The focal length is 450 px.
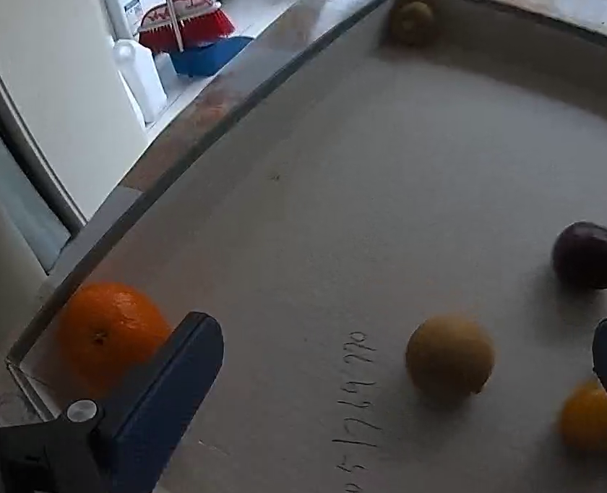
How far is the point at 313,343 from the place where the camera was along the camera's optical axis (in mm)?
149

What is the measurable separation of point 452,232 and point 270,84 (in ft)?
0.331

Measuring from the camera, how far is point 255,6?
1.455 m

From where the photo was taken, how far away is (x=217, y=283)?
0.168 metres

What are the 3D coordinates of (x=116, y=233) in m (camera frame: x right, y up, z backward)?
(-0.067, 0.003, -0.150)

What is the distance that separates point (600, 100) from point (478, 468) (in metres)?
0.206

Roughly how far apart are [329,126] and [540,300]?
126 mm

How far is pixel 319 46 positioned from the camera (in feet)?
0.668

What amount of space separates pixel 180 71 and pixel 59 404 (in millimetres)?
1256

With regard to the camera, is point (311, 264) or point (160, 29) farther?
point (160, 29)

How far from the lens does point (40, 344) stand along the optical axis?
131 millimetres

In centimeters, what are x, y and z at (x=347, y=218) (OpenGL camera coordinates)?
(1.7, 1.1, -17.8)

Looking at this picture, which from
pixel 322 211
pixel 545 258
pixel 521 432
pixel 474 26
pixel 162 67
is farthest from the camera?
pixel 162 67

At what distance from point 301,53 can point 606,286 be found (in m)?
0.165

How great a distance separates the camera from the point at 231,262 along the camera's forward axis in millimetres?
173

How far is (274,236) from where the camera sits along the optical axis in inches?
6.97

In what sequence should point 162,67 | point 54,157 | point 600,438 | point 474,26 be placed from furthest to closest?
point 162,67, point 54,157, point 474,26, point 600,438

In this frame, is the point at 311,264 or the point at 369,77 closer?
the point at 311,264

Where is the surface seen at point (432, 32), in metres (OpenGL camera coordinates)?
(0.074, 0.128, -0.238)

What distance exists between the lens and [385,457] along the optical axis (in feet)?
0.406

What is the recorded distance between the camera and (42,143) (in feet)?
2.492

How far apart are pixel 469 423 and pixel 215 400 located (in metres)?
0.081

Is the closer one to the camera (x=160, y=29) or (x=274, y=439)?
(x=274, y=439)
